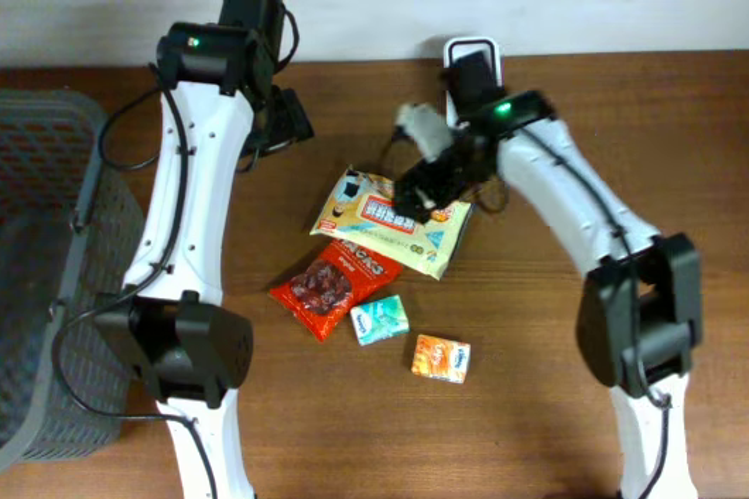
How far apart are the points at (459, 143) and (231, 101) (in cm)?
31.3
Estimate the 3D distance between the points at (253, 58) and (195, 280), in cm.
19.4
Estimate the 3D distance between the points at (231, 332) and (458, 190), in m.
0.381
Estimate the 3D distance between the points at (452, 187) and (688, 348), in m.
0.352
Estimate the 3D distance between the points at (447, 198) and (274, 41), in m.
0.283
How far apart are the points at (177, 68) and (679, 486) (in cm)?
61.3
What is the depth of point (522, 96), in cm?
66.0
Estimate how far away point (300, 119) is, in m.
0.748
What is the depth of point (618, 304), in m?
0.517
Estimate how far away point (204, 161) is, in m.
0.515
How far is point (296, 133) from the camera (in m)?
0.724
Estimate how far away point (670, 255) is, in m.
0.523
